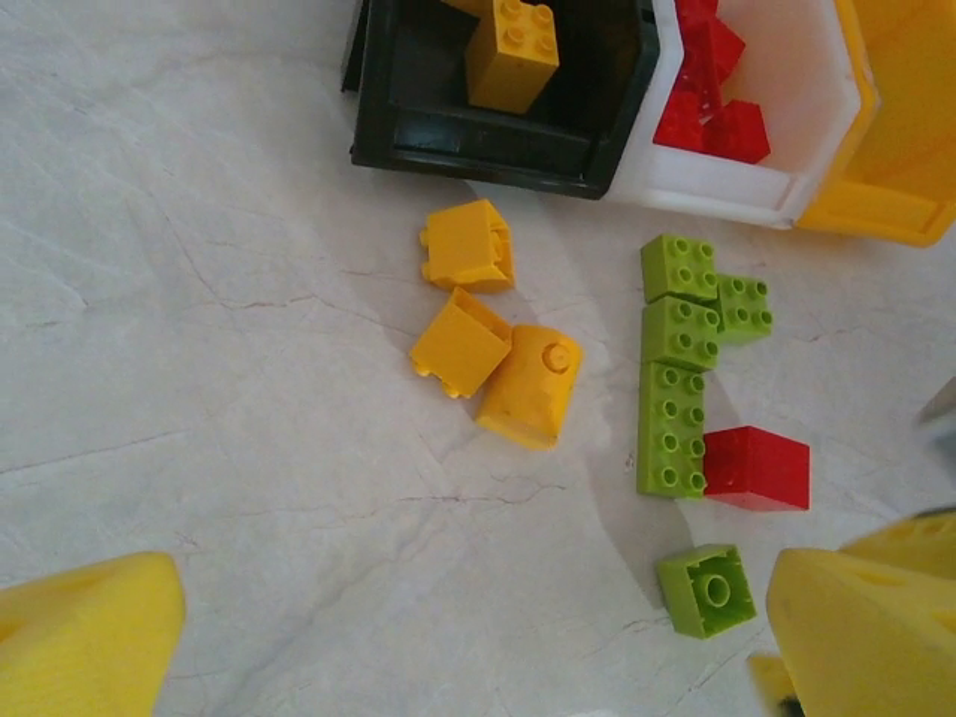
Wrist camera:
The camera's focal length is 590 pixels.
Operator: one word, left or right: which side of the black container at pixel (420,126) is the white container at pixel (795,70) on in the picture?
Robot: right
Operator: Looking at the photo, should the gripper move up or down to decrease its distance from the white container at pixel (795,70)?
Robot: up
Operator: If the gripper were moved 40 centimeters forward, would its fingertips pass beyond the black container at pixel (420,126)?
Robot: yes
